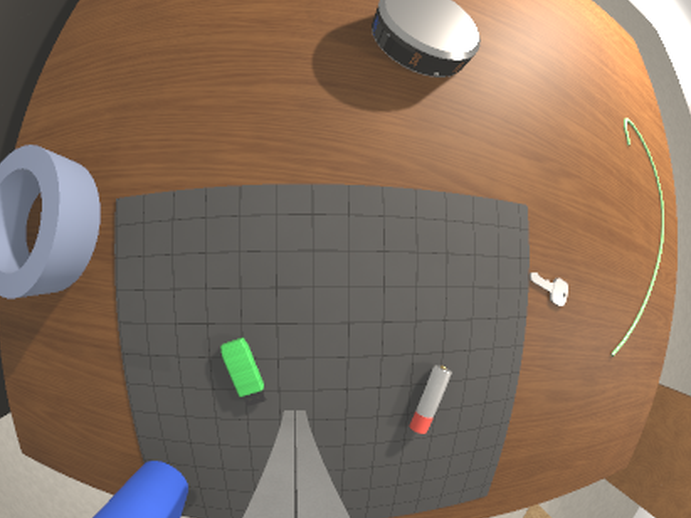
To touch the roll of tape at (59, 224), the robot must shift its gripper 14.9 centimetres to the left, 11.0 centimetres up and 0.9 centimetres forward.
The left-right offset of the can with respect to the end effector is 9.1 centimetres to the right.
In the wrist view, the vertical jog that puts the tool tip in line with the can is 25.3 centimetres up.
The forward distance from the fingertips along the gripper's axis to the can is 1.9 centimetres.
Relative to the gripper, the plug is on the left.
The z-distance from the camera to the battery is 19.5 centimetres.
Only counting the approach direction, the point at (187, 110) is forward of the fingertip plane by 5.5 centimetres.
